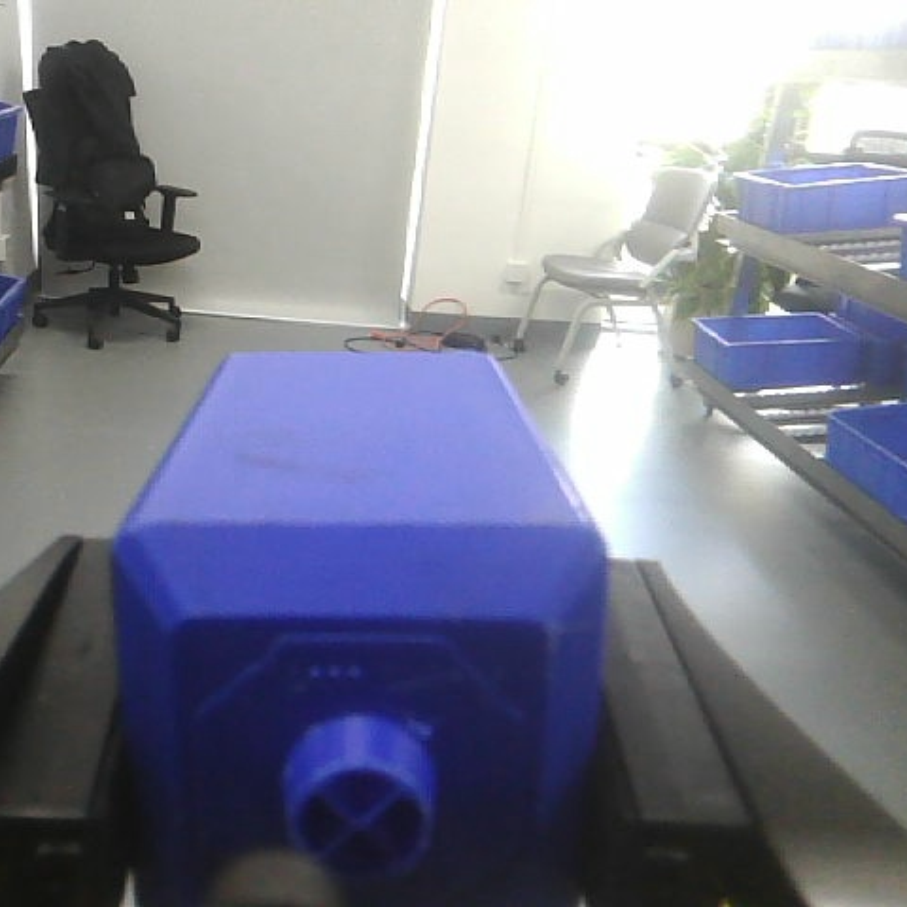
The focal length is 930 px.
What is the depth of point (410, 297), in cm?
399.1
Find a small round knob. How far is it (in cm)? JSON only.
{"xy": [359, 790], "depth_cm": 7.4}
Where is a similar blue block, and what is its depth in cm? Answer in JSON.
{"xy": [356, 454], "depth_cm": 9.4}
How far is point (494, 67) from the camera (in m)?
3.696
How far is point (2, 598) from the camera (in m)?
0.092
